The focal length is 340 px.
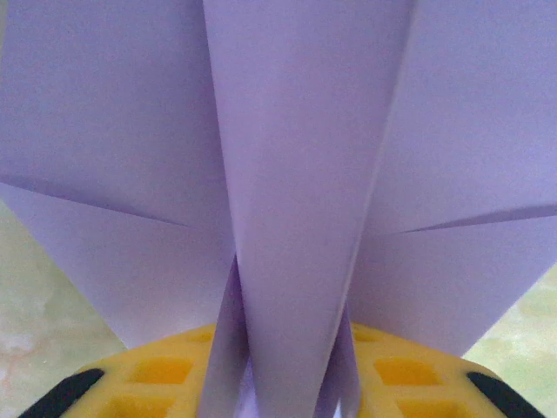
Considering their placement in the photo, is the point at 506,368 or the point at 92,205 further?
the point at 506,368

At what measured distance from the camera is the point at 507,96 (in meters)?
0.081

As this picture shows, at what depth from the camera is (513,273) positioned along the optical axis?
0.093 m

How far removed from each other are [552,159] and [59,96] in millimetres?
121

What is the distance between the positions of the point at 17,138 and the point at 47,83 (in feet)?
0.049

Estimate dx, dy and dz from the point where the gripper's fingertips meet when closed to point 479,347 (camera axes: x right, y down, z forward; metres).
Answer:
(0.059, 0.012, 0.007)

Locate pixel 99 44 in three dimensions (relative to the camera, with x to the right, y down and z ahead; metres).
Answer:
(-0.040, -0.037, 0.076)

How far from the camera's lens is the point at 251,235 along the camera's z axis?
0.074 metres

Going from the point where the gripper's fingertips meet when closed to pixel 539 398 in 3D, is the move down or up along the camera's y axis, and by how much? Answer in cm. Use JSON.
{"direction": "down", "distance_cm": 3.0}

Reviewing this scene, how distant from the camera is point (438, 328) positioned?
0.096 metres

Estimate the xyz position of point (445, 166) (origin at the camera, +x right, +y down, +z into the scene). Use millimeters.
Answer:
(42, -10, 85)

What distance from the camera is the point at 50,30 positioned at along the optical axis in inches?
2.93

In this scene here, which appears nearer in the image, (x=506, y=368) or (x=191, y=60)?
(x=191, y=60)

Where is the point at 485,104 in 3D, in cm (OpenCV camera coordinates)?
(5.0, -2.5, 8.1)

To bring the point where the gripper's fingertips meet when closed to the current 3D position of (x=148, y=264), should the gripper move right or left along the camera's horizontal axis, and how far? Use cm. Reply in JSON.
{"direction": "left", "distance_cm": 3.4}

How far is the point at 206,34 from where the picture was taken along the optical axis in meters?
0.076

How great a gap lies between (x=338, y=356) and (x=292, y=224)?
0.113 ft

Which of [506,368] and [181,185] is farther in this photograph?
[506,368]

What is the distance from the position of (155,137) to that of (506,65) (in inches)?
3.32

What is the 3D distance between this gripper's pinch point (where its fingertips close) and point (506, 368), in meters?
0.073

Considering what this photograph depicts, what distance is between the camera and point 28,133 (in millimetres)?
79

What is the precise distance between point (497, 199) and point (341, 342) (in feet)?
0.178

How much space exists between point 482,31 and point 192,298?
0.308 ft

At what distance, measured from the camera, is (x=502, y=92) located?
81 mm

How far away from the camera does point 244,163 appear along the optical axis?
0.233ft
